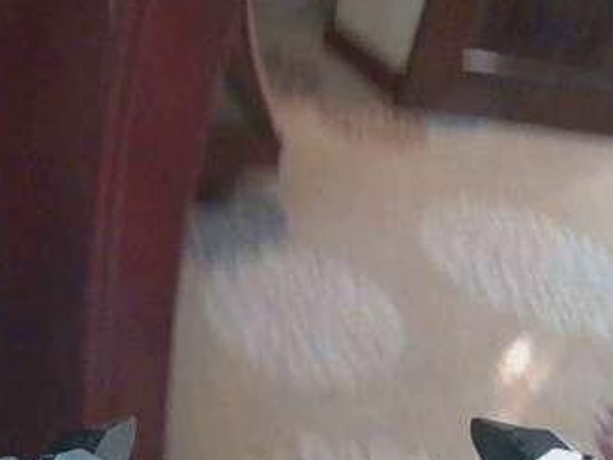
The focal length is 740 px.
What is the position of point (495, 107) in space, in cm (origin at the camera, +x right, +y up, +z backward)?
(51.9, 33.3, -206.5)

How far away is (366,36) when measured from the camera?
7.027 ft

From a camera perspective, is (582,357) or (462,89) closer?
(582,357)

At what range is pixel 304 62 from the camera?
221.6cm

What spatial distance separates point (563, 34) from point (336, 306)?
121.4cm

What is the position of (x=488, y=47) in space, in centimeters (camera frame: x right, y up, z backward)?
(48.0, 48.0, -199.3)

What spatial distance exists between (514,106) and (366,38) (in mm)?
457

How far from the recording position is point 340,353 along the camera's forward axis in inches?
43.69

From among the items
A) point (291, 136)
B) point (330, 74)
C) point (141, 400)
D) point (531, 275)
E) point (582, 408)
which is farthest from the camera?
point (330, 74)

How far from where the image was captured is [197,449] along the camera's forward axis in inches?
35.10

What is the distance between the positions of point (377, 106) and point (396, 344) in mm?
1025

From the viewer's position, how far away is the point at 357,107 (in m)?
2.008

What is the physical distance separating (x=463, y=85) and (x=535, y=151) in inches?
10.17

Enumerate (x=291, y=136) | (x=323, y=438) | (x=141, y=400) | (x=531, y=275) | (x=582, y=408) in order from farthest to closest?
(x=291, y=136)
(x=531, y=275)
(x=582, y=408)
(x=323, y=438)
(x=141, y=400)

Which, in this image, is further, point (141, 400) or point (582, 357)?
point (582, 357)

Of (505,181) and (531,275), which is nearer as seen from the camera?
(531,275)

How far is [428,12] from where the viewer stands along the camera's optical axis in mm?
1910

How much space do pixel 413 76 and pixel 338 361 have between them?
1104 millimetres

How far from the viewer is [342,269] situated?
1.310 metres

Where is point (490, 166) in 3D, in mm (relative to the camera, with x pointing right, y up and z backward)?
(451, 155, -1843)

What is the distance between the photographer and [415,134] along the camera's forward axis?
192.8 centimetres

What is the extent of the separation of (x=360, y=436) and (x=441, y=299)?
39.2cm

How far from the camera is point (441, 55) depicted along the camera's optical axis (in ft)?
6.472
